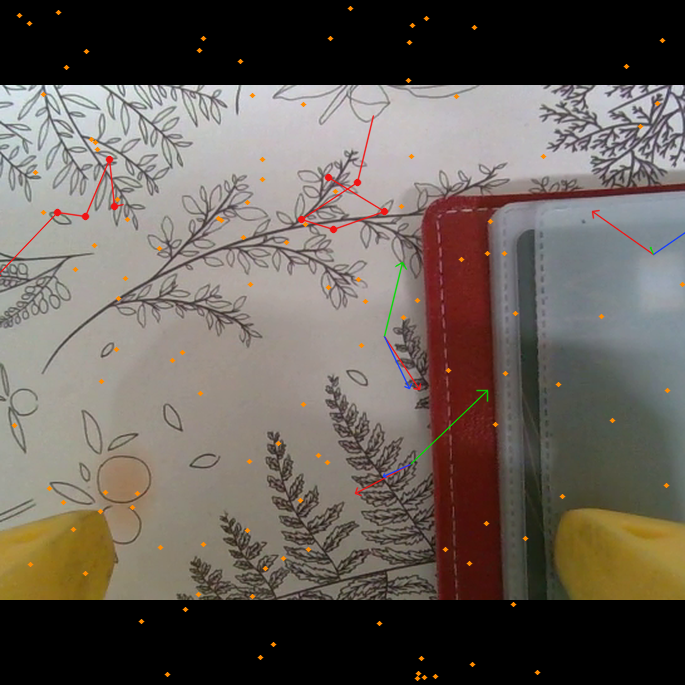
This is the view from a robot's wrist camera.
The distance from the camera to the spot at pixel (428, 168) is 0.109 m.
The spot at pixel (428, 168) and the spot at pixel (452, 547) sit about 0.081 m from each other.
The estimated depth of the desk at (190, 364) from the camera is 0.111 m.
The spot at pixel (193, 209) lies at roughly 0.113 m from the camera.
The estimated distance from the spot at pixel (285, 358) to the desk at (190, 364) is 0.022 m.
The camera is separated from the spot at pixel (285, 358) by 0.109 m.
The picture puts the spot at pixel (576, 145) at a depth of 0.107 m.
